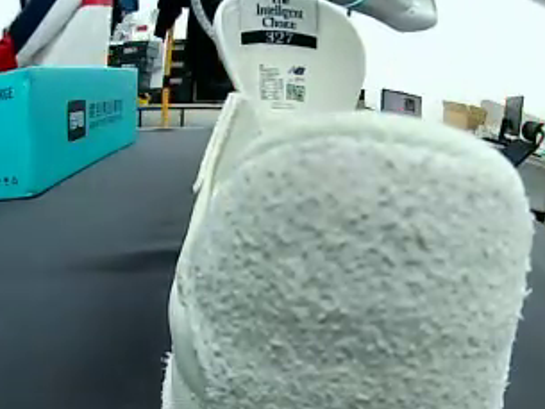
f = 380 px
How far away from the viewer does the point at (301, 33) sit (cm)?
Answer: 14.8 centimeters, roughly.
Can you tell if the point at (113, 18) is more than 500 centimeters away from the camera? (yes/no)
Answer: No
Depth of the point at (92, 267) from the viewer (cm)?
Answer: Its depth is about 24.2 centimeters.
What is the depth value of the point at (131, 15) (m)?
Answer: It's roughly 2.901 meters from the lens.
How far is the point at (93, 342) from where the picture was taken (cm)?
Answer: Its depth is about 16.8 centimeters.
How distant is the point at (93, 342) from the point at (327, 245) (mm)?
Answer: I'd say 167 millimeters.
